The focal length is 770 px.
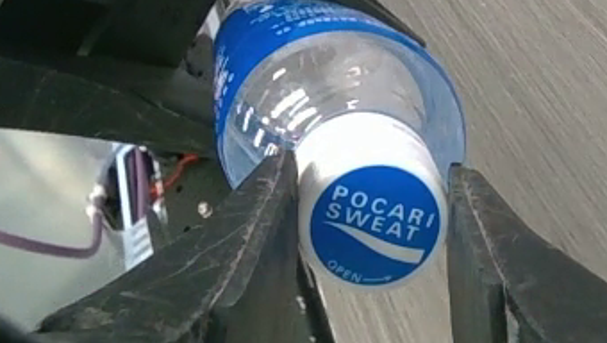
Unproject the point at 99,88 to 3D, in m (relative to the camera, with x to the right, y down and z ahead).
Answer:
(-0.058, -0.025, 0.230)

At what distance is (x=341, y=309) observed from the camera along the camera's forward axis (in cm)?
45.9

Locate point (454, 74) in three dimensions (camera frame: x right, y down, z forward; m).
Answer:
(0.098, -0.063, 0.490)

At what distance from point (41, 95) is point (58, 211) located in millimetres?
479

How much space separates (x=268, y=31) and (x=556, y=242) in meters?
0.258

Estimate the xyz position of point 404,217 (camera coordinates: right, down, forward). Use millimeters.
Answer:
(18, 8, 137)

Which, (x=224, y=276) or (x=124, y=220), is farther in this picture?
(x=124, y=220)

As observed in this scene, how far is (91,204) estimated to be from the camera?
2.110 ft

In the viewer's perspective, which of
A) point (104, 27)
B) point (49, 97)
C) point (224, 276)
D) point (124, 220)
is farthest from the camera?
point (124, 220)

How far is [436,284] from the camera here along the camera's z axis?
0.428m

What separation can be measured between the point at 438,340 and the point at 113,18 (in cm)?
25.1

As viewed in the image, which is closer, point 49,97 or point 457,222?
point 457,222

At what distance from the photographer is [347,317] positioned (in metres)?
0.455

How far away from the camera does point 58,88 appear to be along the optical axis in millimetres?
224

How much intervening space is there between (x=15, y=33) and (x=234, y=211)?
0.142 meters

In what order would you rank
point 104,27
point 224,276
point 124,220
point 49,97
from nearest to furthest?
point 224,276
point 49,97
point 104,27
point 124,220

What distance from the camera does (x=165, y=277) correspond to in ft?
0.303

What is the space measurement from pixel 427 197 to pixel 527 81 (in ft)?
1.117

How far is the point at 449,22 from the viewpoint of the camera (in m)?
0.514

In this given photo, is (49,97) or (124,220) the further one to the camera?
(124,220)

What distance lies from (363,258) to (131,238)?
1.590ft

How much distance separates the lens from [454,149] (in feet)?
0.613

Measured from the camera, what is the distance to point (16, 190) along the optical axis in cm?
73.3
